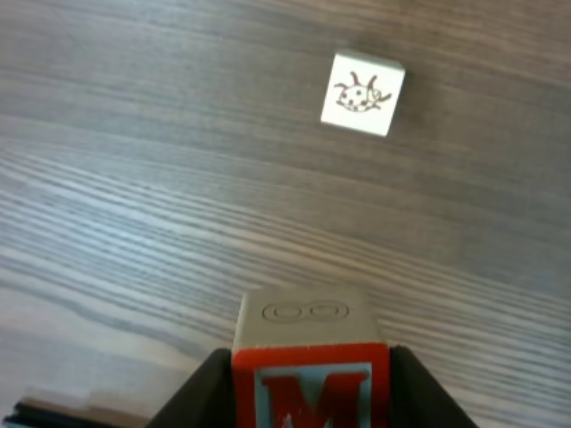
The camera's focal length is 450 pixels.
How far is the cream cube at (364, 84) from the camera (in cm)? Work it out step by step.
True size ≈ 3.0 cm
Endpoints: (354, 128), (371, 57)
Size in the image = √((371 − 354)² + (128 − 57)²) = 73 px
Distance from the camera = focal length × true size ÷ size in the image = 450 × 3.0 ÷ 73 = 18.5 cm
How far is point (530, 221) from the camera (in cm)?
27.0
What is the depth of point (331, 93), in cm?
19.2
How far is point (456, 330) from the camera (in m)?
0.307
